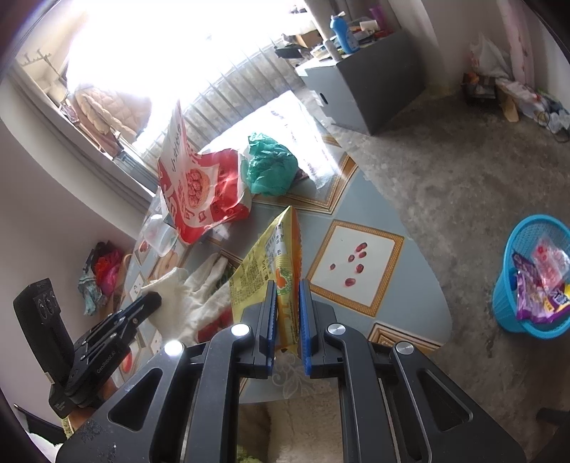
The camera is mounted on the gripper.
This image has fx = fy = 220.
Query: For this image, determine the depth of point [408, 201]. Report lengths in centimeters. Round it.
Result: It's about 67 centimeters away.
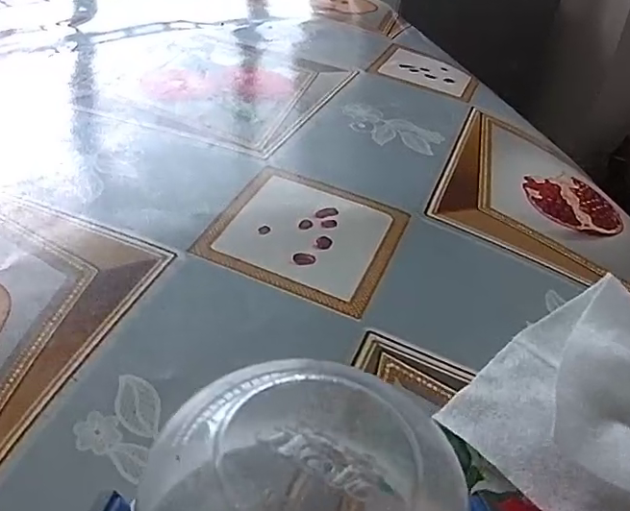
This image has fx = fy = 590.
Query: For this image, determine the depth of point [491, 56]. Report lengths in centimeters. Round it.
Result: It's about 116 centimeters away.
